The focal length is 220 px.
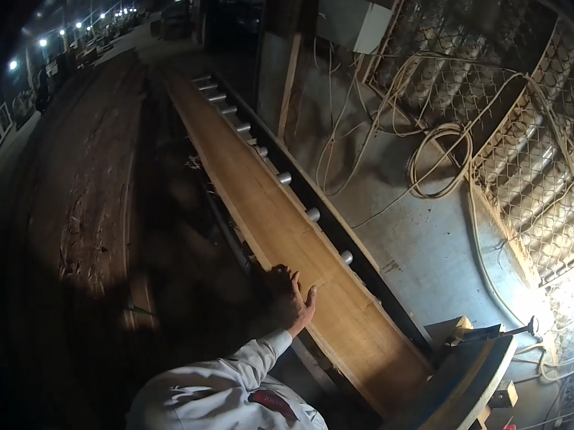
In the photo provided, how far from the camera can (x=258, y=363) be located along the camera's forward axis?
16.26 inches

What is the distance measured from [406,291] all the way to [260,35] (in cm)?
259.9

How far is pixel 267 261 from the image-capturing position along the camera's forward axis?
0.658 meters

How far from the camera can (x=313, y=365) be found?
20.77 inches

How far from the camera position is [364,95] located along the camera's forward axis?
40.34 inches

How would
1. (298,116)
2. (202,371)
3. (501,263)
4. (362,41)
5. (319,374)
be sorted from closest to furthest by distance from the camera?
1. (202,371)
2. (319,374)
3. (501,263)
4. (362,41)
5. (298,116)

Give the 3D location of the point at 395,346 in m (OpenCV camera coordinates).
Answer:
(0.333, 0.418, 0.542)

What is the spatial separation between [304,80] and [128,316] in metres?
1.824

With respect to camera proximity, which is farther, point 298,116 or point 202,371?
point 298,116

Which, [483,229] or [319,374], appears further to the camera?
[483,229]

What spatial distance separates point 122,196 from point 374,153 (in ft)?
4.816

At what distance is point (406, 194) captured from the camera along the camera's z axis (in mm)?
1045

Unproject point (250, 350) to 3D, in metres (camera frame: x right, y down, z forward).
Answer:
(-0.090, 0.308, 0.432)

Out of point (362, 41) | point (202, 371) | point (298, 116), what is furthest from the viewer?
point (298, 116)

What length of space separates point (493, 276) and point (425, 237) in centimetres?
44.6

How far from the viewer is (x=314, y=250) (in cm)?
69.7

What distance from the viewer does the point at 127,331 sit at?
0.693m

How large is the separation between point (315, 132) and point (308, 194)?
88.6 centimetres

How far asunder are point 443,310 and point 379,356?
2.642 ft

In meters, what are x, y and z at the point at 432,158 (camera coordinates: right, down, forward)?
(0.658, -0.265, 0.829)

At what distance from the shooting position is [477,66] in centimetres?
46.4

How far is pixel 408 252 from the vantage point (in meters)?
1.166

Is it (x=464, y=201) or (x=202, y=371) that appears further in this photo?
(x=464, y=201)
